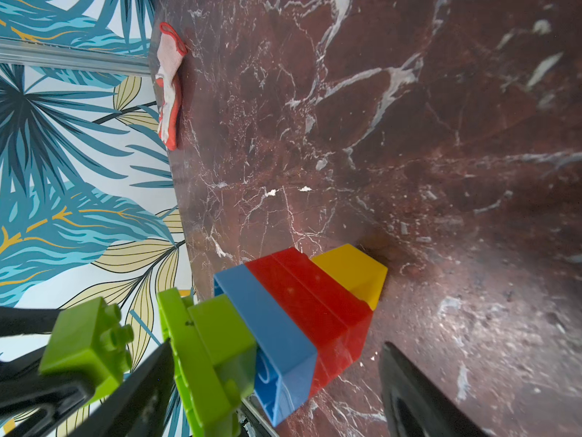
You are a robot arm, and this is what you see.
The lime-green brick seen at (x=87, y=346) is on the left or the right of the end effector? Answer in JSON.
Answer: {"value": "left"}
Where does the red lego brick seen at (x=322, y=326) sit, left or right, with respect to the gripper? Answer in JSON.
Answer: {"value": "right"}
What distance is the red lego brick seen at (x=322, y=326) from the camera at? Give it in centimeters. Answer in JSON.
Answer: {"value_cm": 11}
